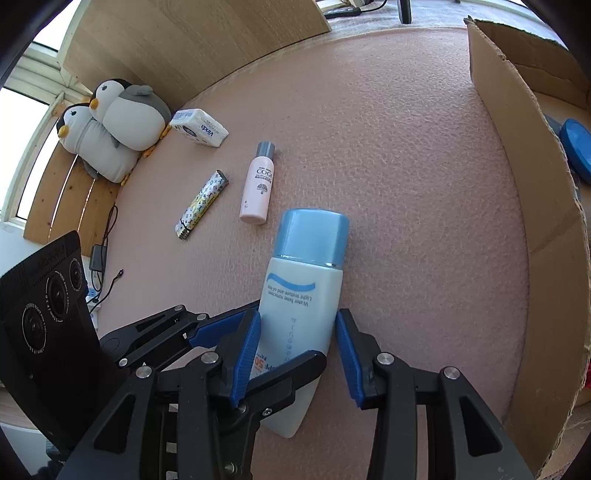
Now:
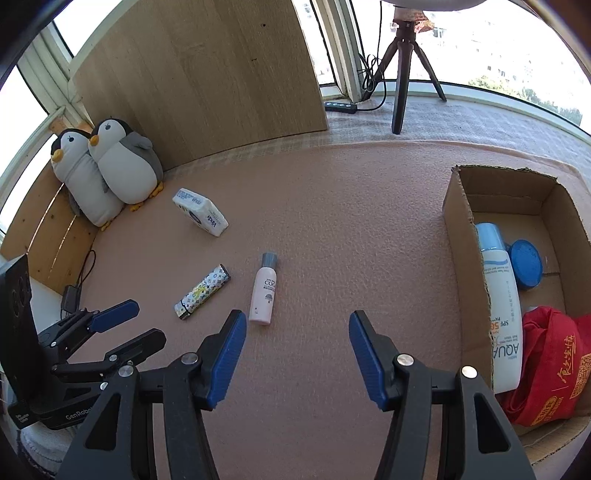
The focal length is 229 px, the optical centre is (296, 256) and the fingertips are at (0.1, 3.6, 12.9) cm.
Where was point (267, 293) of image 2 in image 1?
[260, 183]
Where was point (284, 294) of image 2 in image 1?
[284, 185]
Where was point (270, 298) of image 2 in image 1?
[264, 189]
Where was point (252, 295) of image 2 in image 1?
[244, 189]
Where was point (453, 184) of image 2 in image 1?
[473, 34]
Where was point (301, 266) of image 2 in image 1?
[304, 150]
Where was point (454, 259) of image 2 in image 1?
[498, 130]
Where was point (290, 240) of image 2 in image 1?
[291, 128]
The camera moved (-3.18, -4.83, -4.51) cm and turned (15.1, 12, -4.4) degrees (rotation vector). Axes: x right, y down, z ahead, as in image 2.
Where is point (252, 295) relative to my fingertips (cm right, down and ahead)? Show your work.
In image 1: (244, 189)
Lens distortion: small
Without the rotation = (244, 189) rotated by (-15.1, -12, 4.4) degrees = (197, 243)
Shift in x = 197 - 252 = -55 px
Pixels from centre = 197 - 296 = -99 px
Depth = (focal length * move right - pixels from centre * move ahead) / shift = (229 * (-3.18) - (-99) * (-4.51)) / (-55) = (-728.22 - 446.49) / (-55) = -1174.71 / (-55) = 21.4 cm
Right of the camera ~ -4.2 cm
Down from the camera ~ 3.8 cm
From the fingertips = (right, down, depth) - fingertips = (-4.2, 3.8, 21.4) - (0.1, 3.6, 12.9) = (-4.3, 0.2, 8.5) cm
Between the fingers? no
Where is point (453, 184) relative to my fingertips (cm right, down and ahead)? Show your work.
In image 1: (473, 34)
Lens distortion: too large to triangulate
Estimated depth ~ 16.0 cm
Right of the camera ~ 13.9 cm
Down from the camera ~ -6.4 cm
From the fingertips = (right, down, depth) - fingertips = (13.9, -6.4, 16.0) - (0.1, 3.6, 12.9) = (13.8, -10.0, 3.1) cm
Between the fingers? no
